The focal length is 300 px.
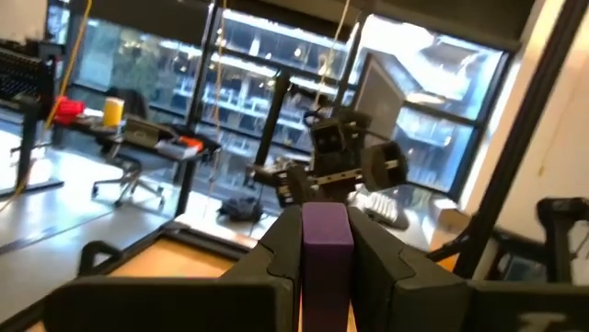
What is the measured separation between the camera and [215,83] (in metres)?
3.573

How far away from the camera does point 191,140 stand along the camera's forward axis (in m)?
2.256

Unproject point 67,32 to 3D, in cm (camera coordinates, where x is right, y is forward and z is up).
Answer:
(-263.7, 337.8, 156.1)

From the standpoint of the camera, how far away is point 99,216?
253.0cm

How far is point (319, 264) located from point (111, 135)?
2.352 metres

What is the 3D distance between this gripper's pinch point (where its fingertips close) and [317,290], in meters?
0.032

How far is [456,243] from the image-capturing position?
0.690m

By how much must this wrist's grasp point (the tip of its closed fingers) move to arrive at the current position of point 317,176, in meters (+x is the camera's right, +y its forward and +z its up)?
(0.020, 0.351, 0.007)

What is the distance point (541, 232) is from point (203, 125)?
3890mm

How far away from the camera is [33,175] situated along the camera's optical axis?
9.269ft

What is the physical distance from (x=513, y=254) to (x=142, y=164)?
3888 millimetres

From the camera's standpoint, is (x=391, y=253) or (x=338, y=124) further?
(x=338, y=124)

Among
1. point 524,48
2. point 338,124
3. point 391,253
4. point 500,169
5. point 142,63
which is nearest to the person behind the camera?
point 391,253

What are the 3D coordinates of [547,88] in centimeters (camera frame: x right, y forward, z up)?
(52.4, 61.6, 16.7)

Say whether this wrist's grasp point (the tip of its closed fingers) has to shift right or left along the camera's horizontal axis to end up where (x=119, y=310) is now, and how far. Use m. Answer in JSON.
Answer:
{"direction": "left", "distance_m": 0.032}

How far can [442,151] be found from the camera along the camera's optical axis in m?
3.546

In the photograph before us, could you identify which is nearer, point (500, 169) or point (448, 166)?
point (500, 169)

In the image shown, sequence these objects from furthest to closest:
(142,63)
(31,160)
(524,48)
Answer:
(142,63), (524,48), (31,160)

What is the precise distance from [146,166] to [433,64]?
3329 millimetres

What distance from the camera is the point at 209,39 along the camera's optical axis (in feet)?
11.388

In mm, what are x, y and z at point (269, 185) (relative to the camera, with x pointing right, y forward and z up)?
(-116, 1236, -70)

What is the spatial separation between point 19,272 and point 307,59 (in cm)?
312.5

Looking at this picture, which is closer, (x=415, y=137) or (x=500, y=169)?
(x=500, y=169)

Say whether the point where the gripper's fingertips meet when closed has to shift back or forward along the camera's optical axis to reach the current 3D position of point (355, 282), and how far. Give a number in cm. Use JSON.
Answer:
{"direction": "back", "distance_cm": 2.6}

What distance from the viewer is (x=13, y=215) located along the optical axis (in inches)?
86.03

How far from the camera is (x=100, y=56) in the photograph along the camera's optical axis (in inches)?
140.64

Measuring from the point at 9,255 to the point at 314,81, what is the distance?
303.5cm
